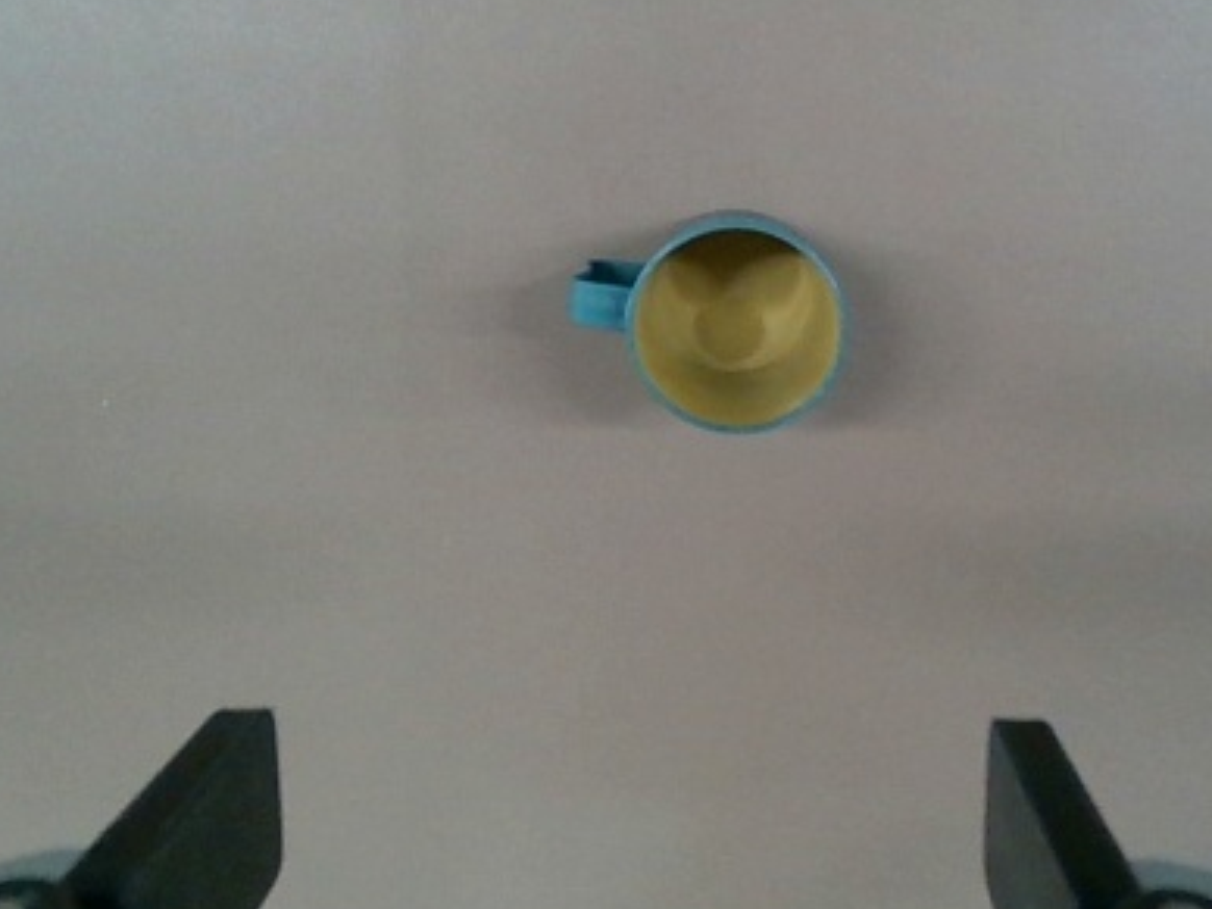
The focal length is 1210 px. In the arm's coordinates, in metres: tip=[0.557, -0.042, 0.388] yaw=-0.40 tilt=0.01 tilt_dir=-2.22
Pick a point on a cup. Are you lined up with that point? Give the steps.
Cup: pixel (732, 323)
Going straight down, the gripper lands at: (693, 329)
Offset right in the image ≈ 0.017 m
Offset up in the image ≈ 0.003 m
Image right, in the arm's axes = (cos(yaw), sin(yaw)) = (cos(-0.40), sin(-0.40)) = (0.921, -0.389)
Image up, in the arm's axes = (-sin(yaw), cos(yaw)) = (0.389, 0.921)
Move = offset right · image right + offset up · image up = 0.017 · (0.921, -0.389) + 0.003 · (0.389, 0.921) = (0.017, -0.004) m
Target = tip + move = (0.557, -0.042) + (0.017, -0.004) = (0.574, -0.046) m
Length of the move = √(0.017² + (-0.004)²) = 0.017 m
Lined up (within 0.02 m)? 0.017 < 0.02, so yes
